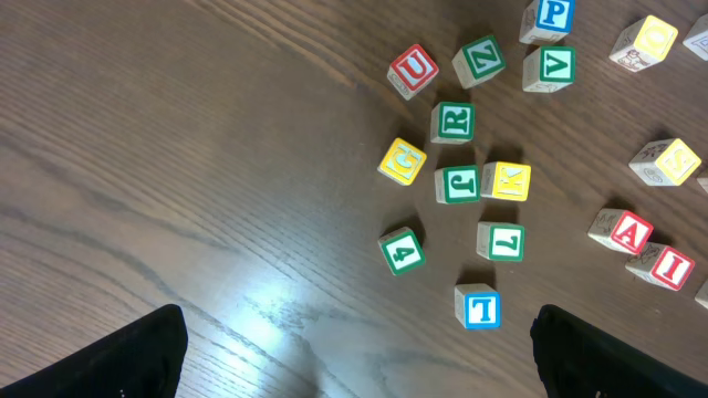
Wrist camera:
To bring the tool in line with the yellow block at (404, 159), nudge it right.
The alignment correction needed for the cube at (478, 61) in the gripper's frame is 10.1 centimetres to the right and 4.5 centimetres up.
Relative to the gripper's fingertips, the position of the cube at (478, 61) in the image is higher.
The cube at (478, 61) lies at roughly 29.7 centimetres from the camera.
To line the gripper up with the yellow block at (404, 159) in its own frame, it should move 4.0 centimetres to the right and 3.0 centimetres down.
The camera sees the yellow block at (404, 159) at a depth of 30.0 centimetres.
